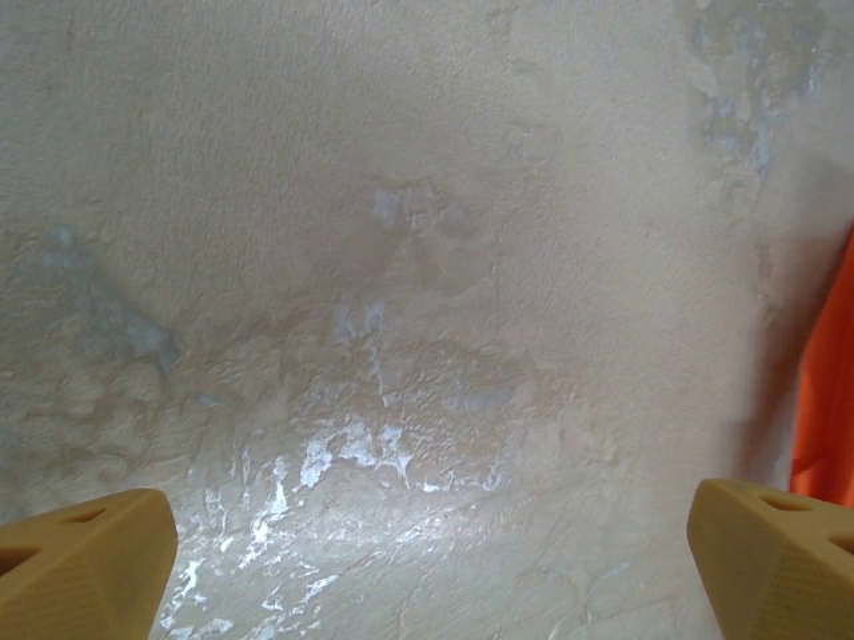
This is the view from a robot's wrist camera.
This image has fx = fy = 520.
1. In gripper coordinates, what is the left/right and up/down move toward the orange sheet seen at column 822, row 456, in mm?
154 to the right; 64 down
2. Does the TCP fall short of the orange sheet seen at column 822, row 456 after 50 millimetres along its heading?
Yes
